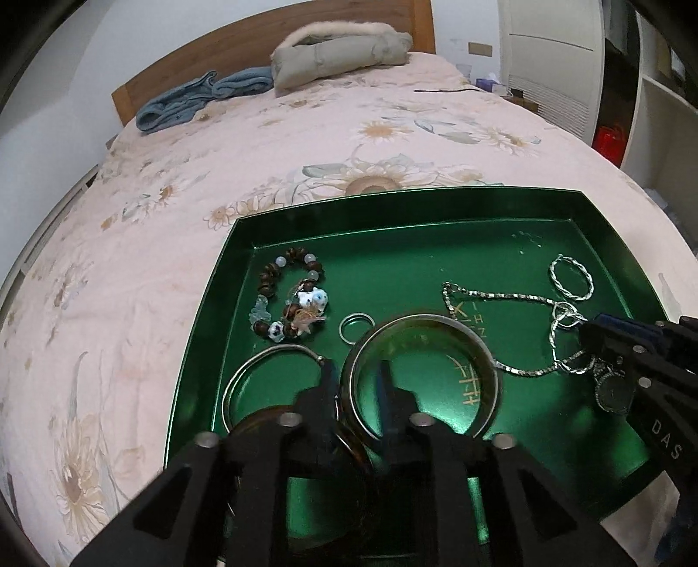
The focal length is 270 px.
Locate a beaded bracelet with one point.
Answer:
(283, 300)

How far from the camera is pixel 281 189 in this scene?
0.853ft

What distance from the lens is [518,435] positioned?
10.1cm

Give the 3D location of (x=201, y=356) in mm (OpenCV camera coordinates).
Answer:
(-86, 33, 131)

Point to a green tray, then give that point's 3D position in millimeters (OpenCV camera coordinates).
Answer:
[226,271], at (-88, -18, 168)

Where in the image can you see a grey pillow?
(340, 47)

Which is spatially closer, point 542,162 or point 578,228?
point 578,228

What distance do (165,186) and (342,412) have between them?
1.651ft

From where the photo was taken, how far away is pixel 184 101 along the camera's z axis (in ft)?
2.449

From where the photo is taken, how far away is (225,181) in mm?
310

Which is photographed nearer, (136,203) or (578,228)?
(578,228)

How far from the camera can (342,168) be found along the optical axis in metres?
0.271

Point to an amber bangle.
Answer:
(484,362)

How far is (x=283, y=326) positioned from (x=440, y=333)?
8.7 cm

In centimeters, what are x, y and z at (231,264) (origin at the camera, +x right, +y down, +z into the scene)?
(-8.7, -2.4, 17.6)

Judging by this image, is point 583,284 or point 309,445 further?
point 583,284

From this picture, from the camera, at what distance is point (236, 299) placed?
0.175 m

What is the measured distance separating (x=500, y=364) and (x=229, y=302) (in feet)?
0.554

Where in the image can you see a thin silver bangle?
(244, 367)

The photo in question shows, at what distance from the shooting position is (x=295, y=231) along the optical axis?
202mm

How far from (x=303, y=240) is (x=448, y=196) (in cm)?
11.6

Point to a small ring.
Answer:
(355, 325)

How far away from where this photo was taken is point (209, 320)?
144 millimetres
